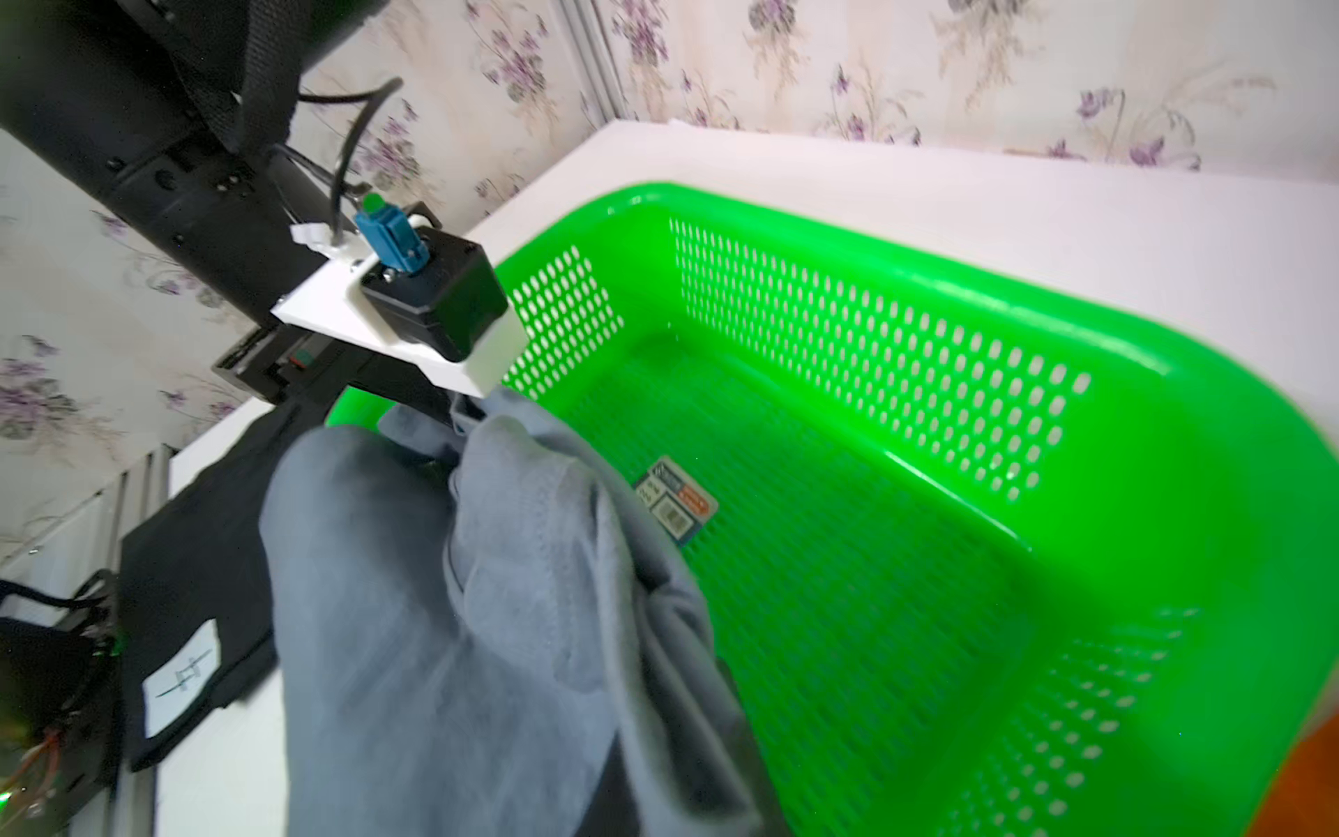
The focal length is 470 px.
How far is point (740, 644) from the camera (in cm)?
22.5
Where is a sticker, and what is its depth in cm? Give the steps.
Position in the image: (678, 500)
Edge pixels: (647, 472), (702, 527)
Size in pixels = √((702 - 647)² + (527 - 472)²) = 78 px
Physical size ≈ 4.9 cm
Distance = focal length · physical size / size in pixels = 470 · 4.9 / 78 = 29.5 cm
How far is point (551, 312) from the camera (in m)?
0.32
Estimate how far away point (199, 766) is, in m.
0.28
